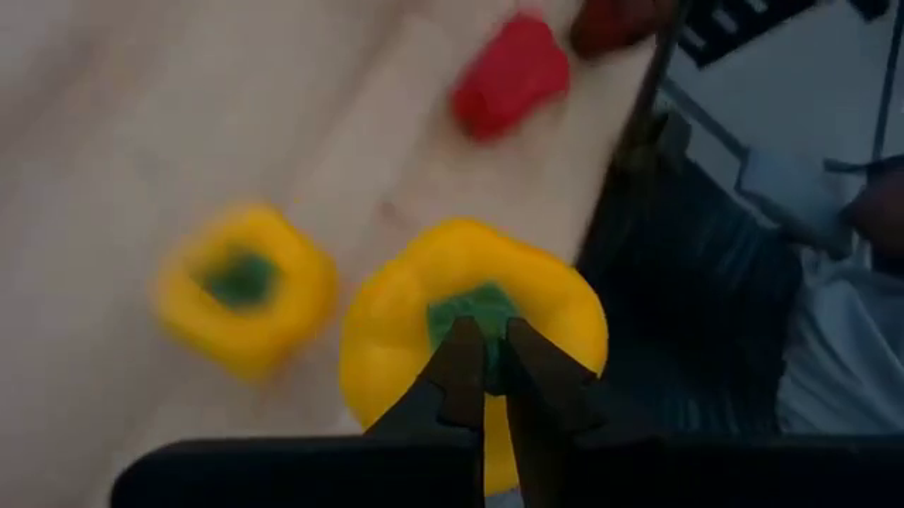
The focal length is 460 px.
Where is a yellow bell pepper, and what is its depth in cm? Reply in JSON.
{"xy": [246, 284], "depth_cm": 19.4}
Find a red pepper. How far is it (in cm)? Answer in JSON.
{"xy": [516, 75], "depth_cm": 28.9}
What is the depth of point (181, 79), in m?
0.257
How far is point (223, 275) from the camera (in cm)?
19.2
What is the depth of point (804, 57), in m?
1.788
